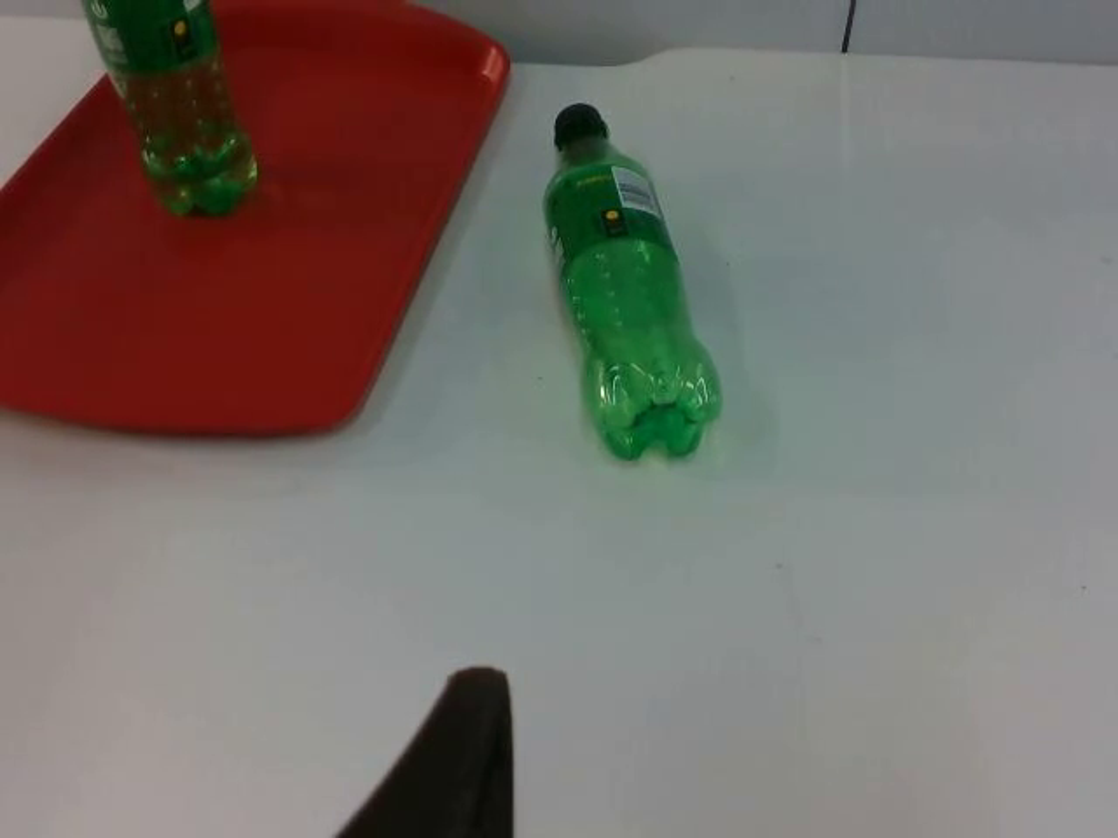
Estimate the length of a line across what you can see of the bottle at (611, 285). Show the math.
Physical size ≈ 5.6 cm
Endpoints: (569, 300), (678, 263)
Apparent size = √((678 − 569)² + (300 − 263)²) = 115 px
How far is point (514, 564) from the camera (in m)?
0.461
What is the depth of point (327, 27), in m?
0.713
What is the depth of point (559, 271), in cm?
53.0
